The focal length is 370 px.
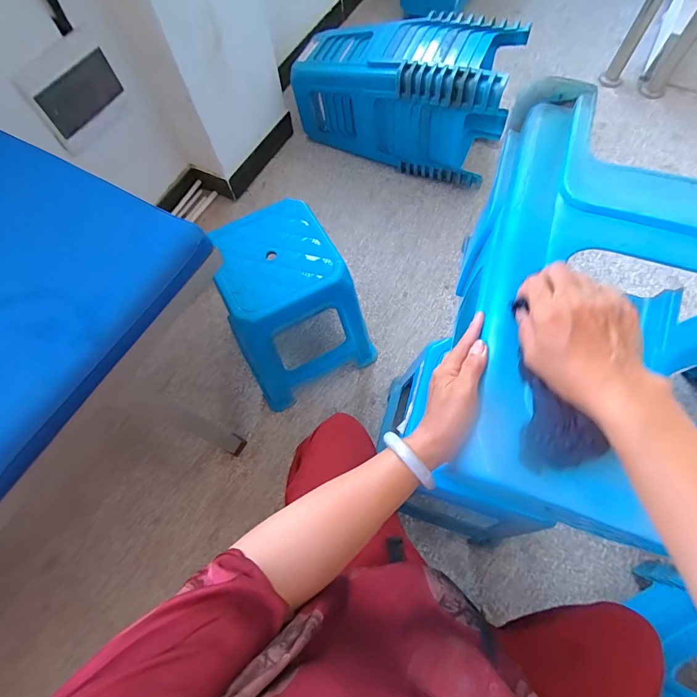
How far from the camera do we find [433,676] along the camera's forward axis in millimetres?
342

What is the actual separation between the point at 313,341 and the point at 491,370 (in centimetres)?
94.8

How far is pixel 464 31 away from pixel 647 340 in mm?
1271

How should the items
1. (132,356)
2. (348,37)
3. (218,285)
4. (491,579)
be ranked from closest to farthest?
(218,285) → (491,579) → (132,356) → (348,37)

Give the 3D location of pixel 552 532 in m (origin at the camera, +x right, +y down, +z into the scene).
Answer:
(0.546, 0.490, 1.001)

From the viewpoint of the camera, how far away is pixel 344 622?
0.379 m

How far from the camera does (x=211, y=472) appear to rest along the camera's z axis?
1.106 meters

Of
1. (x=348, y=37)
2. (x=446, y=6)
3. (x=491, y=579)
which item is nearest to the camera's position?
(x=491, y=579)

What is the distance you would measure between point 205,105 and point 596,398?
4.818 feet

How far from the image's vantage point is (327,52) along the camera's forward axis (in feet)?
4.908

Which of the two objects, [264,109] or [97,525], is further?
[264,109]

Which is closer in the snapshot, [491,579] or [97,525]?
[491,579]

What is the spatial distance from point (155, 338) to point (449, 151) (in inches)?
49.92

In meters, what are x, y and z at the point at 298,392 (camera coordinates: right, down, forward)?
(-0.154, 0.136, 1.159)

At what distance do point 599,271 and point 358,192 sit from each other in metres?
0.971

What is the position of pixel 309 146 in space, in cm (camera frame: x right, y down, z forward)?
(-17.8, -91.8, 170.4)

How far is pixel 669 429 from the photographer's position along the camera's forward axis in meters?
0.253

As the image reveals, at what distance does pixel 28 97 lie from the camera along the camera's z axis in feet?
3.455

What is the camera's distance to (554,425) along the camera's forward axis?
34.1 cm

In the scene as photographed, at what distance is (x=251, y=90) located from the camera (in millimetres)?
1427

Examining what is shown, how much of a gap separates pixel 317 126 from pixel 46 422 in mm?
1574

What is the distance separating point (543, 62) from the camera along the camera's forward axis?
1966mm

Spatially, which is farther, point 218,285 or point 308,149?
point 308,149
